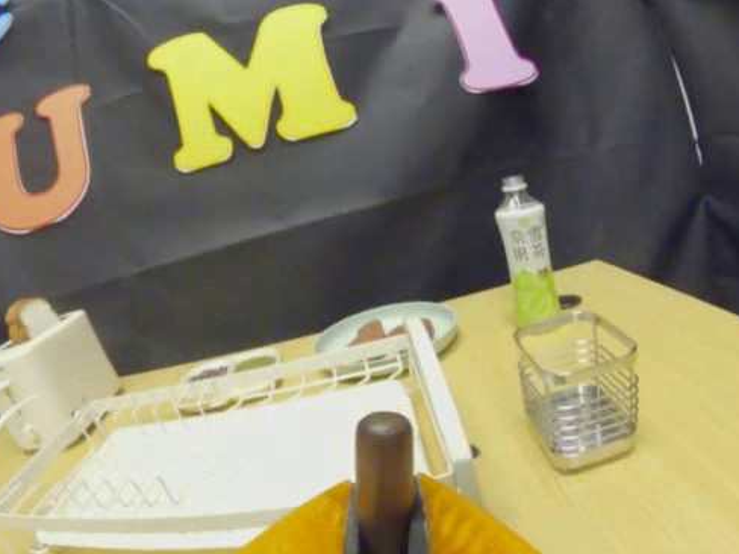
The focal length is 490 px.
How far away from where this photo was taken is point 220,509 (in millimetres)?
356

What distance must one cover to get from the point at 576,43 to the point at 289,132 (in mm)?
621

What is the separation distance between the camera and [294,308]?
2.916ft

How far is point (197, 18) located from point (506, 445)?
0.949m

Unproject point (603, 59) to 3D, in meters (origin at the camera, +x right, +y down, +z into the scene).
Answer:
(0.480, -0.524, 0.832)

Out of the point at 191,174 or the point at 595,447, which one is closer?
the point at 595,447

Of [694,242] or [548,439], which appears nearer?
[548,439]

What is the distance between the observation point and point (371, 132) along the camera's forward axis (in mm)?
847

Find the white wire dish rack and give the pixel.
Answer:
(193, 460)

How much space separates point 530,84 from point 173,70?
68.6 centimetres

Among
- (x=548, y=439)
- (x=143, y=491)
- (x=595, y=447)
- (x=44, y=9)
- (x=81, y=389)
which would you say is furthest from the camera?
(x=44, y=9)

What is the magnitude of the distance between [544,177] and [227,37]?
2.236 feet

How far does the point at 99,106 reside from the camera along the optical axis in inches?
30.81

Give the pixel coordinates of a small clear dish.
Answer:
(232, 368)

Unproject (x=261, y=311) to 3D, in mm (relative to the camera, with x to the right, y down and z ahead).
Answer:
(-200, 71, 885)

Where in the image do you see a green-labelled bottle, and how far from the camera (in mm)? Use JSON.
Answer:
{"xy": [524, 256], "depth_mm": 557}

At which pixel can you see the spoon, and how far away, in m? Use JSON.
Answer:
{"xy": [383, 488], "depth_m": 0.108}

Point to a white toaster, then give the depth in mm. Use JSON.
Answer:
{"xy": [49, 373], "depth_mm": 531}

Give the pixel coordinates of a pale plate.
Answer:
(442, 324)

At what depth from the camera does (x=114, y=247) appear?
83.4 cm

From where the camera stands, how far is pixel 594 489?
28.6cm

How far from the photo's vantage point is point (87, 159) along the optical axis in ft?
2.617

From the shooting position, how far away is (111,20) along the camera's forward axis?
29.32 inches
